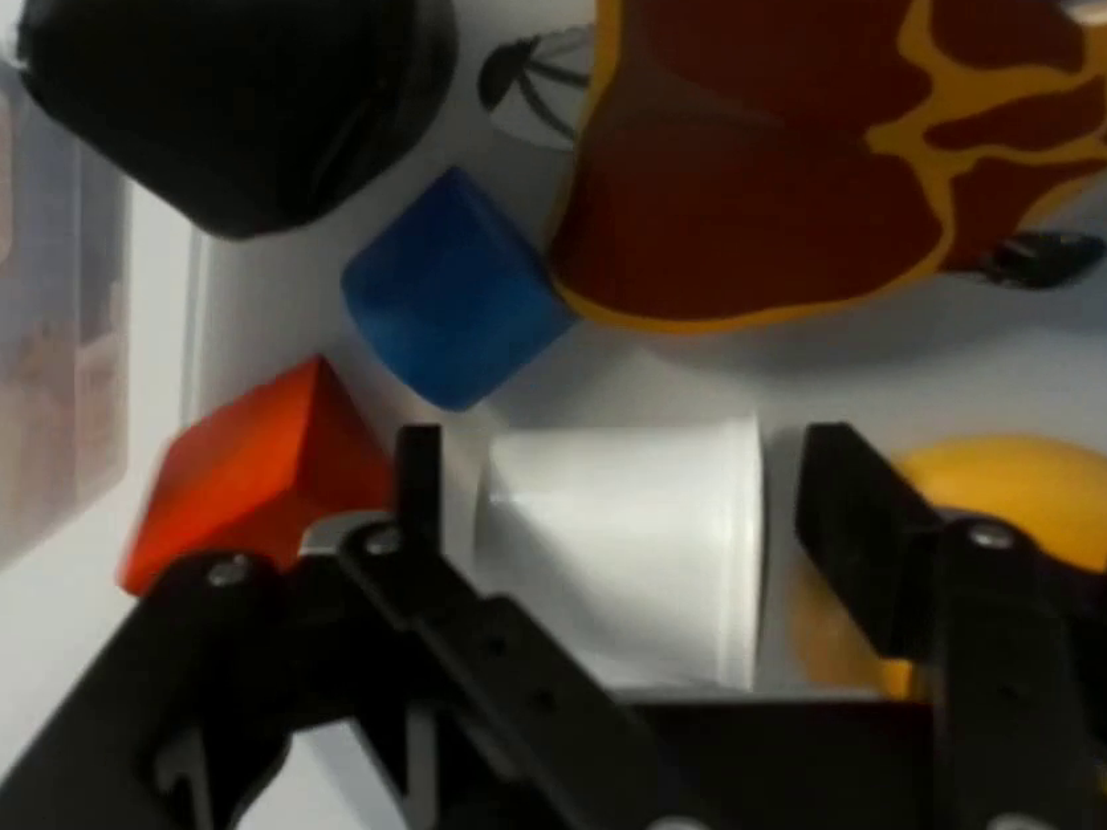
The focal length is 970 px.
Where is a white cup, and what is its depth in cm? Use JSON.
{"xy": [619, 509], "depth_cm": 15.2}
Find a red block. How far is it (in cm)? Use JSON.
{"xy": [277, 463], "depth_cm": 16.7}
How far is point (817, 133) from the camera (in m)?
0.139
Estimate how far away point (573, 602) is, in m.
0.154
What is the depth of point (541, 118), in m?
0.161
